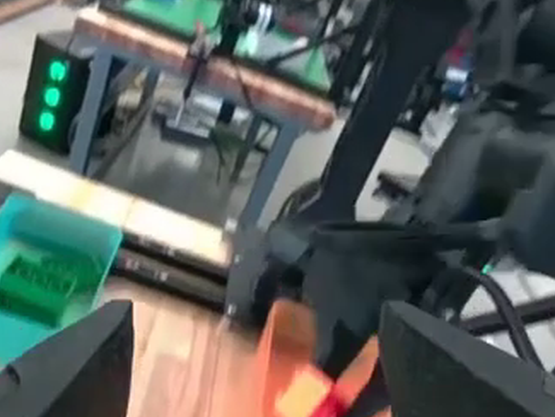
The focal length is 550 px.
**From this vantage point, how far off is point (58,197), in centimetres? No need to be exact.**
Approx. 71 cm.

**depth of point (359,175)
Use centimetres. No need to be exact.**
Approx. 58 cm.

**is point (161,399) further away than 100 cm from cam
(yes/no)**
No.

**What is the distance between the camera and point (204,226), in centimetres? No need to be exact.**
Approx. 80 cm.

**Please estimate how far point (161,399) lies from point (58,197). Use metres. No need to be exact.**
Approx. 0.33 m.

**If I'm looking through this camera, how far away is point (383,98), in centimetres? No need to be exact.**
Approx. 55 cm.

